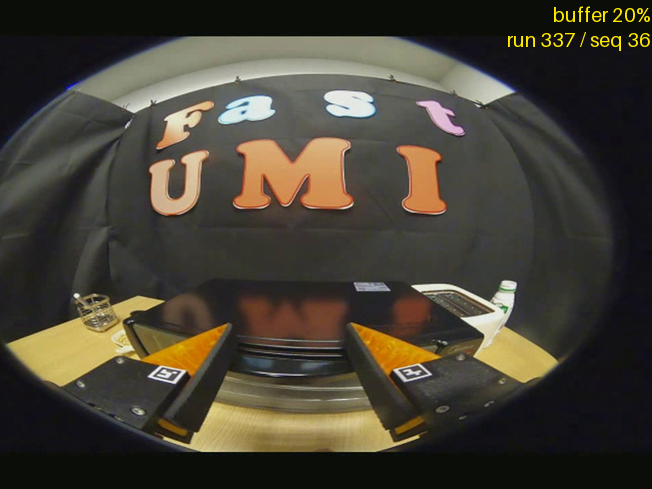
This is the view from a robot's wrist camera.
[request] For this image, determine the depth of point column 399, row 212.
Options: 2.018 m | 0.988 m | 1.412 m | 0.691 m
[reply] 0.691 m
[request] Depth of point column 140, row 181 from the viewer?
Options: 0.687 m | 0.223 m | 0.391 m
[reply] 0.687 m
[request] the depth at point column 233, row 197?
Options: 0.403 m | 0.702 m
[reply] 0.702 m
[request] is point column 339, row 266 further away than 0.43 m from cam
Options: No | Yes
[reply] Yes
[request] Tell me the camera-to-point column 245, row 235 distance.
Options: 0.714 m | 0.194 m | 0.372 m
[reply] 0.714 m
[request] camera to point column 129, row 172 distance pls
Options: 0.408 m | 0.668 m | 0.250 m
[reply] 0.668 m
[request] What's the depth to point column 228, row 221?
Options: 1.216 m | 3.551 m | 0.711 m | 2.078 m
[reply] 0.711 m
